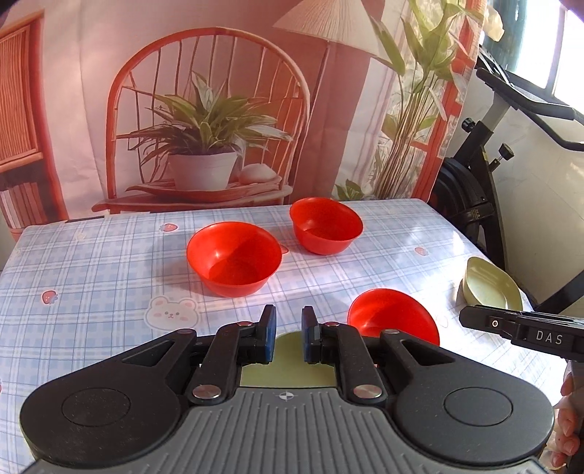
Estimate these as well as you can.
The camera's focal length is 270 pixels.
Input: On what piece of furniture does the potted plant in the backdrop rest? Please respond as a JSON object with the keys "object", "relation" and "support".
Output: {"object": "potted plant", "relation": "on", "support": "chair"}
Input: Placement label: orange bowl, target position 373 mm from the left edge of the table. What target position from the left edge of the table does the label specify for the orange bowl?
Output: 373 mm
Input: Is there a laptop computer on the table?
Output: No, there is not.
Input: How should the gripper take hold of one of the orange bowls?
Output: Grasp it gently by the rim.
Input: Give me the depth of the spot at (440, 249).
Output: approx. 0.493 m
